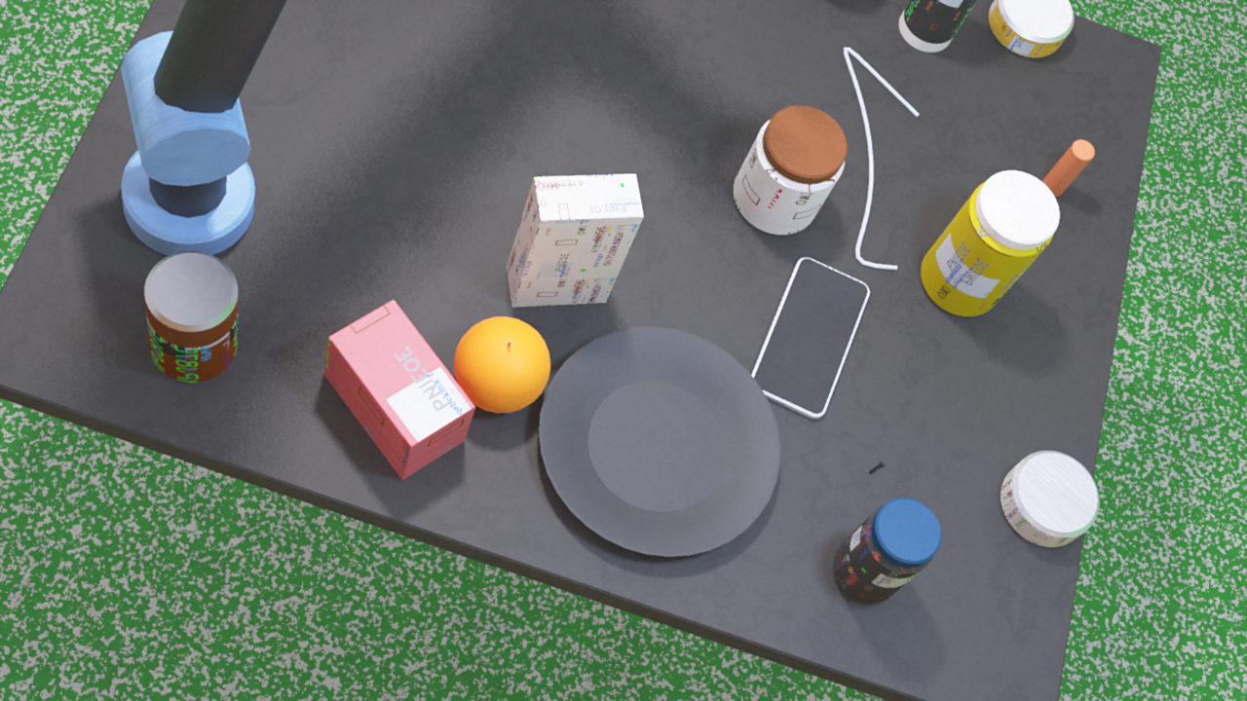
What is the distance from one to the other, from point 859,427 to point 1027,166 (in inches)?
14.49

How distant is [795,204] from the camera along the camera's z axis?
161.1 cm

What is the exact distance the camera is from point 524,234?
4.924 feet

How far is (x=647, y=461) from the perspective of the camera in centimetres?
153.4

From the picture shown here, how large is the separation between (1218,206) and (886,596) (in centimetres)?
155.8

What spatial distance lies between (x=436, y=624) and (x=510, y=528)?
31.23 inches

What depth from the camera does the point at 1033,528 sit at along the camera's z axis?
155.8cm

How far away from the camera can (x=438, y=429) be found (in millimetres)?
1427

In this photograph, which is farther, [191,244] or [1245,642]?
[1245,642]

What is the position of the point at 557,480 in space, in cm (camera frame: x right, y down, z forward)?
(-5.7, 11.3, 149.1)

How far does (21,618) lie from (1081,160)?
1.38 metres

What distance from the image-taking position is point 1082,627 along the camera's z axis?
2.43 meters

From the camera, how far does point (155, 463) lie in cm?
225.2

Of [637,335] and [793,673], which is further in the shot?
[793,673]

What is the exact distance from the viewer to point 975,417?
1628 mm

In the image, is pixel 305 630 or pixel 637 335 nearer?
pixel 637 335

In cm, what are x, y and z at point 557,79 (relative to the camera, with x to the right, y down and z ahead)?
(-6.5, -26.7, 169.3)
